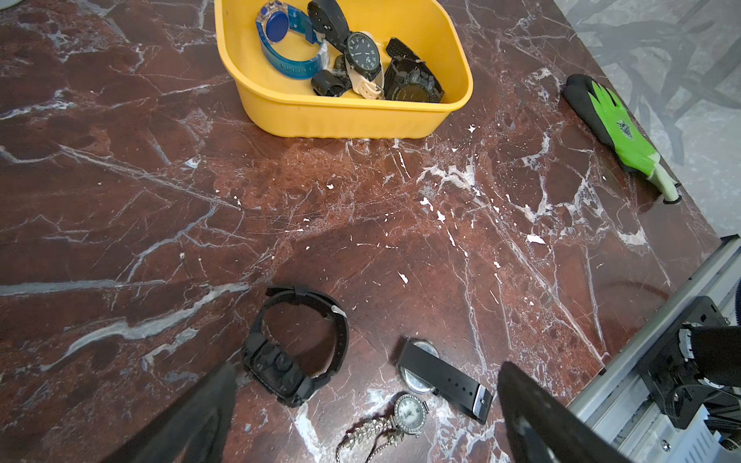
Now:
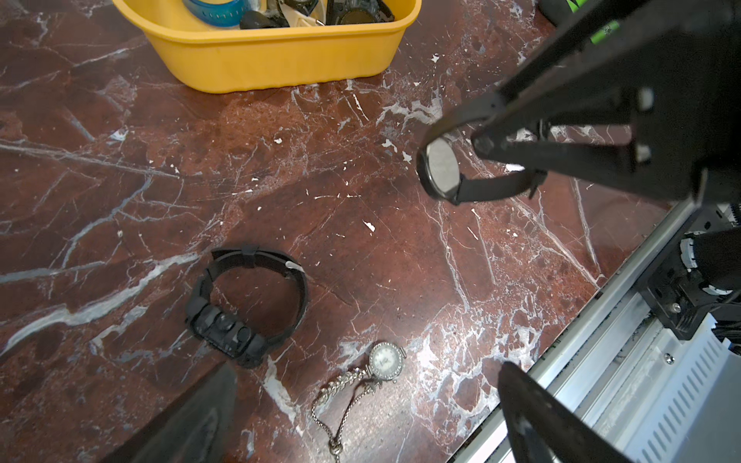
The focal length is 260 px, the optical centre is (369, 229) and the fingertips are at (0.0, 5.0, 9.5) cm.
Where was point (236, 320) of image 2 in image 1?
[292, 362]
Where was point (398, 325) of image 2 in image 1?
[421, 378]
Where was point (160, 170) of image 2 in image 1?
[224, 200]
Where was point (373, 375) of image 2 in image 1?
[397, 427]
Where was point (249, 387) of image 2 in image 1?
[281, 423]
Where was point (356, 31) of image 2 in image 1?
[416, 108]
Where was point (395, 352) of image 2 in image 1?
[419, 406]
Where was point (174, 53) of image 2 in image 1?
[260, 105]
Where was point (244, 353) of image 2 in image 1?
[294, 394]
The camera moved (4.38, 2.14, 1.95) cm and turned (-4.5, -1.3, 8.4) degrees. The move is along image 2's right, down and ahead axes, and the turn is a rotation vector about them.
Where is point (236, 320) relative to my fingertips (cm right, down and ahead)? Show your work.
In image 1: (292, 362)
Lens distortion: small
Without the rotation = (292, 362) rotated by (4.5, 1.3, -8.4) degrees = (319, 345)
Disparity in x = 319 - 236 = 83 px
Pixels from centre = 319 - 369 = -50 px
Depth = (focal length * move right - pixels from centre * move ahead) / disparity = (260 * 4.38 - (-50) * 1.95) / 83 = (1138.8 - (-97.5)) / 83 = 1236.3 / 83 = 14.9 cm
Right of the camera ~ -7.6 cm
Down from the camera ~ 4.9 cm
Offset = (right, down, depth) - fingertips = (-7.6, 4.9, 14.9) - (0.0, 5.0, 9.5) = (-7.6, -0.1, 5.4) cm
Would the fingertips close on that exact spot? no
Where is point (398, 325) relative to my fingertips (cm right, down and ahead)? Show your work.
In image 1: (421, 378)
Lens distortion: small
Without the rotation = (421, 378) rotated by (4.5, 1.3, -8.4) degrees = (444, 344)
Disparity in x = 444 - 398 = 46 px
Pixels from centre = 444 - 369 = 75 px
Depth = (focal length * move right - pixels from centre * move ahead) / disparity = (260 * 4.38 - 75 * 1.95) / 46 = (1138.8 - 146.25) / 46 = 992.55 / 46 = 21.6 cm
Right of the camera ~ 2.4 cm
Down from the camera ~ 7.4 cm
Offset = (right, down, depth) - fingertips = (2.4, 7.4, 21.6) - (0.0, 5.0, 9.5) = (2.4, 2.4, 12.1) cm
Would the fingertips close on that exact spot? no
